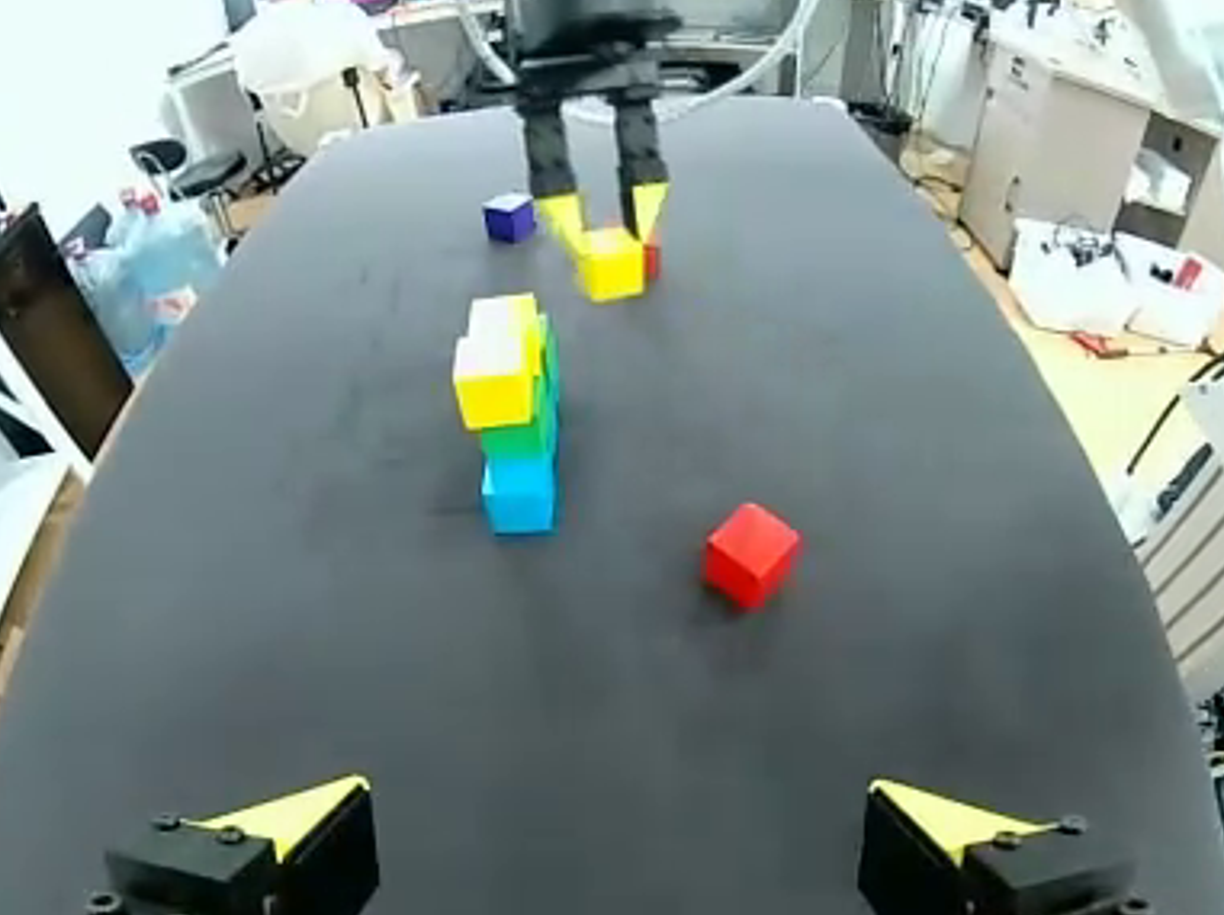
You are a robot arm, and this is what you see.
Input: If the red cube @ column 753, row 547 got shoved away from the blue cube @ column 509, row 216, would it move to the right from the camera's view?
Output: yes
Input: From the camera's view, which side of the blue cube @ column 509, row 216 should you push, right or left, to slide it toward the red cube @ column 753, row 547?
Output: left
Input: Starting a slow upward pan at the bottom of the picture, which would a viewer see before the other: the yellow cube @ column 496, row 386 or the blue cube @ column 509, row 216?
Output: the yellow cube
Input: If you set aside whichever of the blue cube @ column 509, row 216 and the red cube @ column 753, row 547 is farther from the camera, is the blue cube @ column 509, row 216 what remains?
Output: no
